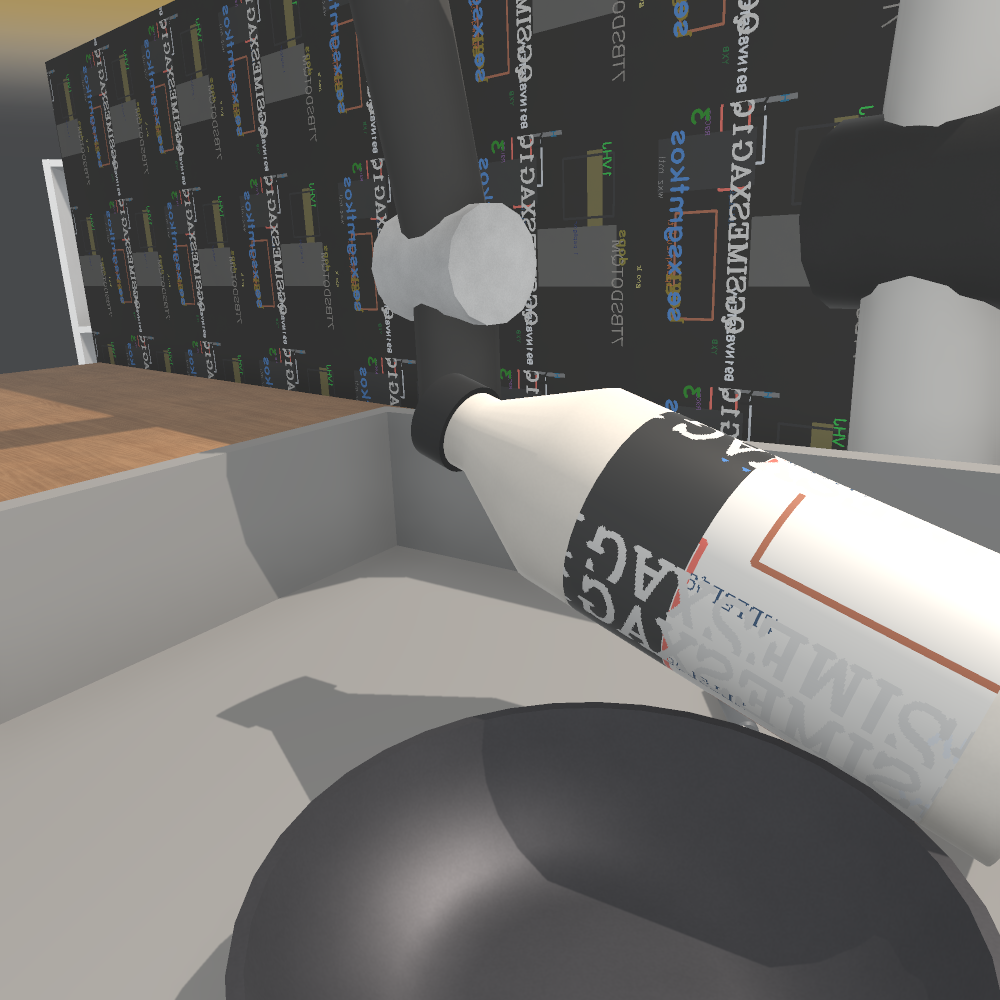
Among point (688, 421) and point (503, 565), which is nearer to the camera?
point (688, 421)

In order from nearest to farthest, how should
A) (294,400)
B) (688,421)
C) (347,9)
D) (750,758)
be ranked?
1. (750,758)
2. (688,421)
3. (347,9)
4. (294,400)

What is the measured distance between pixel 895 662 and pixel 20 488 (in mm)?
603

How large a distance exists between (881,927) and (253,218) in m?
0.969

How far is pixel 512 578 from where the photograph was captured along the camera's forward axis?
0.392 m

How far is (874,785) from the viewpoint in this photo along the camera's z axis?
0.604 feet

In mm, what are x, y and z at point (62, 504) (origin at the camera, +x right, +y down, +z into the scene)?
(-153, 2, 290)

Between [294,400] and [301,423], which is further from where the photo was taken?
[294,400]

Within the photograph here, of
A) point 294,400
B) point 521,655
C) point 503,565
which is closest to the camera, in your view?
point 521,655

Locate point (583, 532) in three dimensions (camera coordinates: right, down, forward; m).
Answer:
(0.021, 0.008, 0.213)

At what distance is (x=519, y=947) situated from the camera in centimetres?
17.9

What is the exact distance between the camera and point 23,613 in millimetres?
284

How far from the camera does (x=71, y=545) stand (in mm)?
294

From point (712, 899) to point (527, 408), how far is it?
135mm

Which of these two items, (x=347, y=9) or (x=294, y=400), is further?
(x=294, y=400)

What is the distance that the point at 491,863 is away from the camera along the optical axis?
19.9 cm

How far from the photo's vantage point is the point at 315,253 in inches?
35.40

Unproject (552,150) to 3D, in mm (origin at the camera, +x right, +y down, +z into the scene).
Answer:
(42, -277, 659)

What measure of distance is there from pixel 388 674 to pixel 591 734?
11.0 centimetres

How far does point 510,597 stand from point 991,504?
189mm

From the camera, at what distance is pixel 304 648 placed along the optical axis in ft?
1.080

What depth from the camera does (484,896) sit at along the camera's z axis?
0.193 metres
